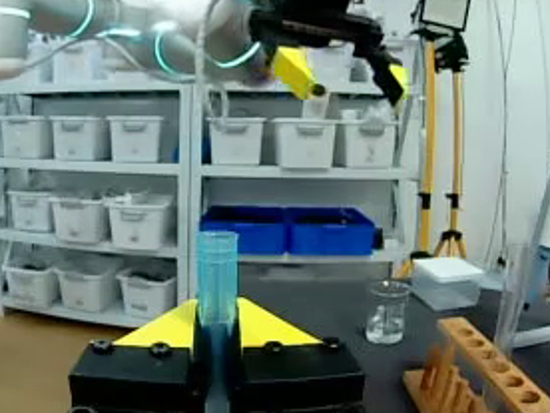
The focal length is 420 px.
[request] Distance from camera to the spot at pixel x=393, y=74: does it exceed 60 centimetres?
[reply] No
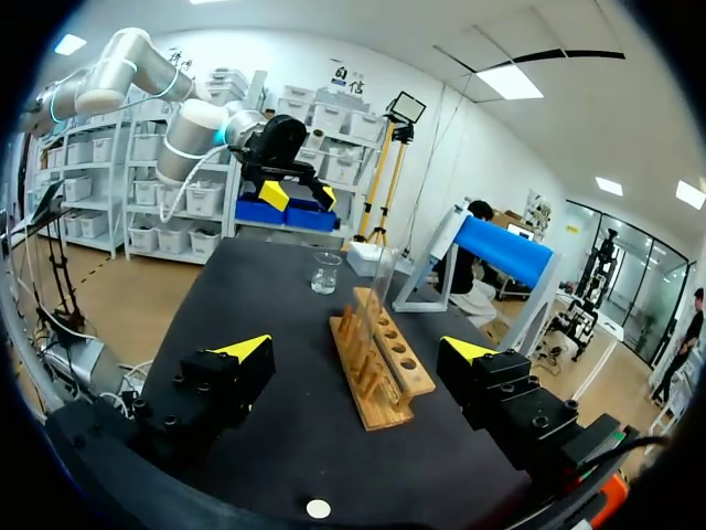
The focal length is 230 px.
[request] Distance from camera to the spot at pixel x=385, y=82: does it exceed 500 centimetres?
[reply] No
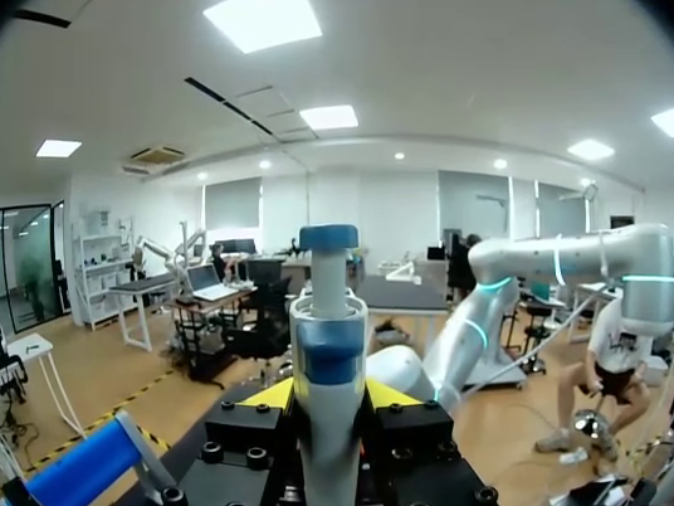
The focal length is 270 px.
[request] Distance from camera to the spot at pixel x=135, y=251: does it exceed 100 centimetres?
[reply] Yes
